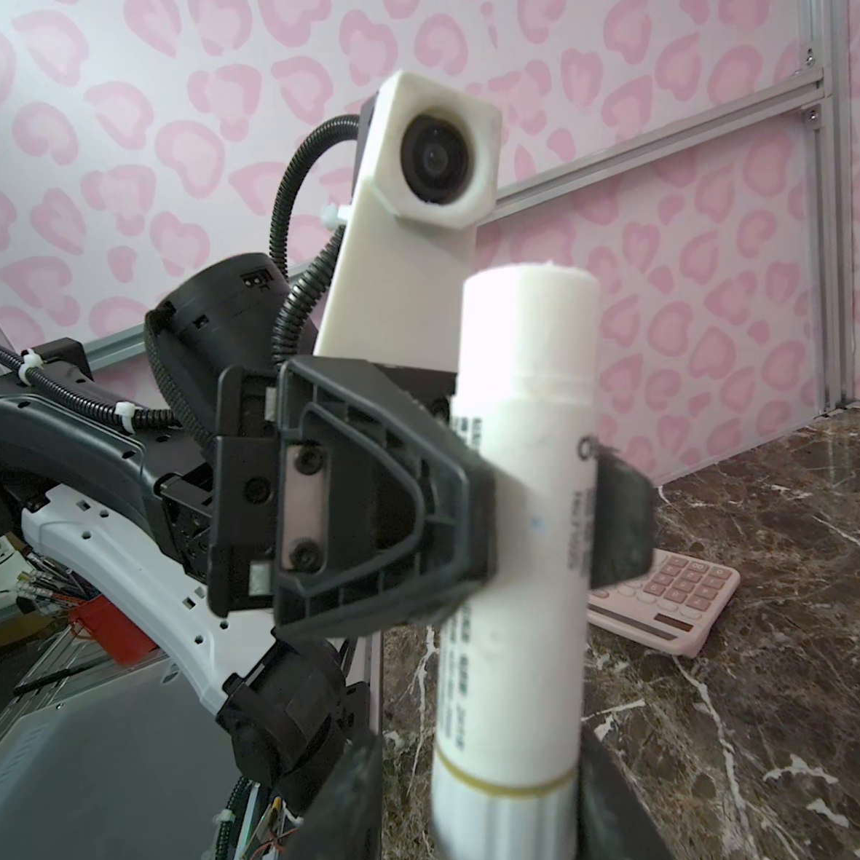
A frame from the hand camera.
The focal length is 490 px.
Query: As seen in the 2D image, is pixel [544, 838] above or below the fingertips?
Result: below
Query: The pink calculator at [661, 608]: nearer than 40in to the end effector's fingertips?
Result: yes
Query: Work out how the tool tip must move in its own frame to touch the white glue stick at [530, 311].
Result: right by 0.4in; up by 2.7in; forward by 0.6in
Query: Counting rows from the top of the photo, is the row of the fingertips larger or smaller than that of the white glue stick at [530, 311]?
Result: larger
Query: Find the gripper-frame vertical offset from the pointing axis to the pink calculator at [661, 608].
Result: down by 9.9in
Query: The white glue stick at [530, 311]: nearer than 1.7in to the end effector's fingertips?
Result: no
